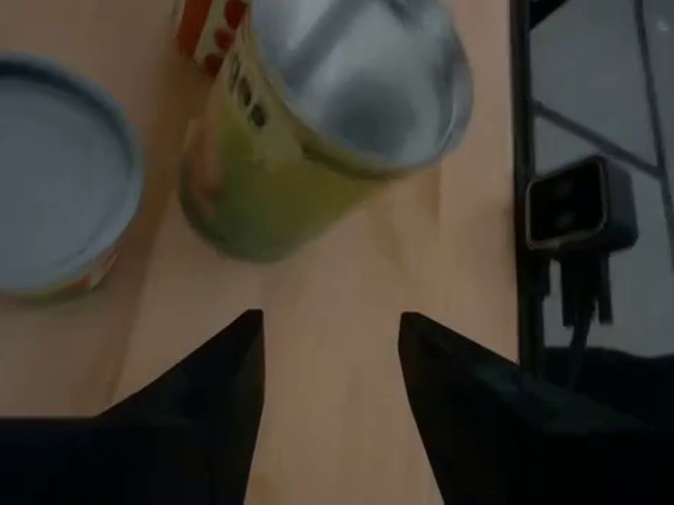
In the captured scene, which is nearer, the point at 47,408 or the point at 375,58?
the point at 375,58

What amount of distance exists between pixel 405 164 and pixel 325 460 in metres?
0.129

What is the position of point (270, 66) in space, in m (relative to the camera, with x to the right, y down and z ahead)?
(-0.016, -0.044, 0.106)

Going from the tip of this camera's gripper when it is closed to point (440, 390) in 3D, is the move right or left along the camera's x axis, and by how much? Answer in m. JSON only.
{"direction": "right", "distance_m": 0.018}

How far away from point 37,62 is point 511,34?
321 mm

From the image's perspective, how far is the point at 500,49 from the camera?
327 millimetres

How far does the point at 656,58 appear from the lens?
100.45 inches

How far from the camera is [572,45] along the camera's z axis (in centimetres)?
215.6

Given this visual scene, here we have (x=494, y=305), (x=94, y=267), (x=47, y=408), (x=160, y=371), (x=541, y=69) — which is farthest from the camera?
(x=541, y=69)

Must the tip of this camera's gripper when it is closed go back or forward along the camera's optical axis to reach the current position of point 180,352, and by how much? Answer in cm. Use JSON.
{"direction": "forward", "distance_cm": 5.9}

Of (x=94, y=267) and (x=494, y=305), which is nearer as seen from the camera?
(x=94, y=267)

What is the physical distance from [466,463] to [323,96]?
0.085 meters

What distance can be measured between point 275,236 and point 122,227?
0.197 ft

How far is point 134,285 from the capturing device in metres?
0.167

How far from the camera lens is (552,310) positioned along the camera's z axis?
262 millimetres

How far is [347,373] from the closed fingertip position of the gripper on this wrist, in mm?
98

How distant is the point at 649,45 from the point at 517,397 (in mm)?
3168

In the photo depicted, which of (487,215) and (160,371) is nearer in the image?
(160,371)

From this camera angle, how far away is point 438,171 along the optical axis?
0.863ft

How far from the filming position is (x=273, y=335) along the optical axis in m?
0.189

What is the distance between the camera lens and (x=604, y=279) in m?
0.241

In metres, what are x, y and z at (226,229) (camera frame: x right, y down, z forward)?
(-0.042, -0.009, 0.171)

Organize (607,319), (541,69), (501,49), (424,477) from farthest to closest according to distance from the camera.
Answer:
(541,69)
(501,49)
(607,319)
(424,477)

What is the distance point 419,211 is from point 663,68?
118.62 inches

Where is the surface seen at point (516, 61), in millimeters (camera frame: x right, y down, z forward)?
(125, -135, 331)

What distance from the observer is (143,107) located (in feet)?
0.618

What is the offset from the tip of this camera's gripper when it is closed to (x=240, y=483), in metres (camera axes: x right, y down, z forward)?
(-0.017, 0.020, -0.032)
